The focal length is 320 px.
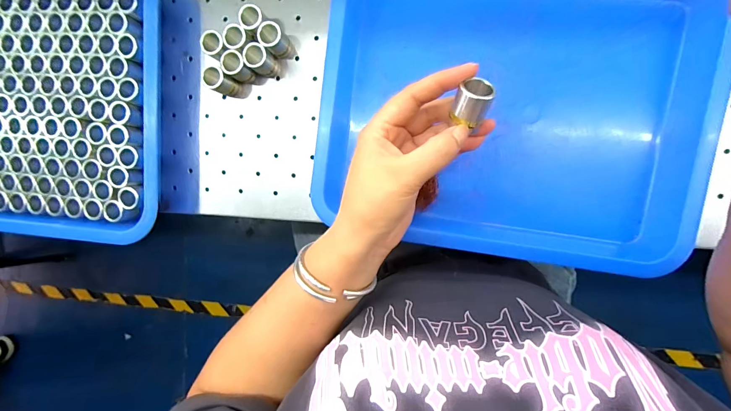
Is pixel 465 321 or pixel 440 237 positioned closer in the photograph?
pixel 465 321

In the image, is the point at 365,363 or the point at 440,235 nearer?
the point at 365,363

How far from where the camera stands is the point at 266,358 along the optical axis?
263mm

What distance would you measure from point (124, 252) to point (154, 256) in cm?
9.7

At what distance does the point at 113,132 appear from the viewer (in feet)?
1.093

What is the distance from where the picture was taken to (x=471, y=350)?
0.713 ft

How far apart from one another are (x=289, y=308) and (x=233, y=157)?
0.183 metres

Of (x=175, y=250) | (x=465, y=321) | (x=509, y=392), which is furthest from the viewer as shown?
(x=175, y=250)

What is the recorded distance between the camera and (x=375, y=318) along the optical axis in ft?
0.803

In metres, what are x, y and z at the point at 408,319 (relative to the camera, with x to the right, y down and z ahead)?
(0.032, 0.085, 0.240)

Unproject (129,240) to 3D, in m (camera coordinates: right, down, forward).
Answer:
(-0.250, 0.037, 0.341)

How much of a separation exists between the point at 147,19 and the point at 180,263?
1.023 meters

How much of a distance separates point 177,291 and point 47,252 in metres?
0.514

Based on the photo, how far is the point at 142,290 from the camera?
1148mm

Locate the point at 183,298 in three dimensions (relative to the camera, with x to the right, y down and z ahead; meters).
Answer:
(-0.638, 0.326, 1.133)

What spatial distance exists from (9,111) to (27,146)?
40 mm

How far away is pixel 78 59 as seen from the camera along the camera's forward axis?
12.90 inches

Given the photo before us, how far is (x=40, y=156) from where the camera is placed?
13.54 inches

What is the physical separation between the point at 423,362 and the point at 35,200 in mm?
430

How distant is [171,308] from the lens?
3.809ft

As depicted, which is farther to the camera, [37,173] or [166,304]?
[166,304]

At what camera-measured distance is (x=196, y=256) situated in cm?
117.1

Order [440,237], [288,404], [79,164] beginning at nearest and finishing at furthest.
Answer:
1. [288,404]
2. [440,237]
3. [79,164]
